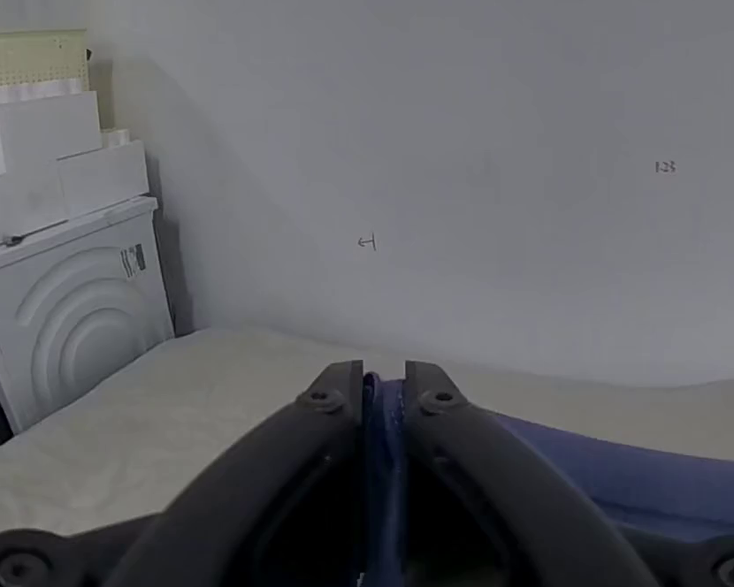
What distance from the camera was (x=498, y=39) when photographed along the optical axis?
0.861 m

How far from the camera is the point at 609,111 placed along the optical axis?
83.2cm

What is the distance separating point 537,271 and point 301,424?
1006 millimetres

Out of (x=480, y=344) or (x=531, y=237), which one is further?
(x=480, y=344)

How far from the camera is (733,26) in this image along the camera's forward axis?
66.0cm

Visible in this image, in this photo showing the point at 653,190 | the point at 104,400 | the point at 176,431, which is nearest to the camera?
the point at 653,190

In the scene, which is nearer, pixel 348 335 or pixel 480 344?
pixel 480 344

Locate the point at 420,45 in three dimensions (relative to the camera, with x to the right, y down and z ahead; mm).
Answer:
(110, -502, 930)

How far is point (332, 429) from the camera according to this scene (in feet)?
0.303

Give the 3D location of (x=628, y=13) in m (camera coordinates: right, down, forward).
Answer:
(0.491, -0.488, 0.736)

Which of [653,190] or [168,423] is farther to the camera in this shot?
[168,423]

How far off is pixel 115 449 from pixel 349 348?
1.973 ft

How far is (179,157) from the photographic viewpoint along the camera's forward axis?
1343mm

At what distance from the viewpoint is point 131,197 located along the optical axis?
1.278m

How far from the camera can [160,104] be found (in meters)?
1.303

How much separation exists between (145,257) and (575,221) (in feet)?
3.557

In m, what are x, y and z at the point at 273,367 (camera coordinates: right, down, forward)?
(-0.214, 0.177, 1.165)

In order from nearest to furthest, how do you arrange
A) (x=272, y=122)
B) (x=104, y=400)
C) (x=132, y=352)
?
(x=104, y=400) < (x=272, y=122) < (x=132, y=352)

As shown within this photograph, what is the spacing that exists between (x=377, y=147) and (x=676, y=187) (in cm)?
63.7

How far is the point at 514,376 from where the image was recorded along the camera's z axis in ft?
3.615

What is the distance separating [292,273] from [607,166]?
0.812m

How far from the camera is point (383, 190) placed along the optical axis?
1.105m

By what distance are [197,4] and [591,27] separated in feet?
3.239
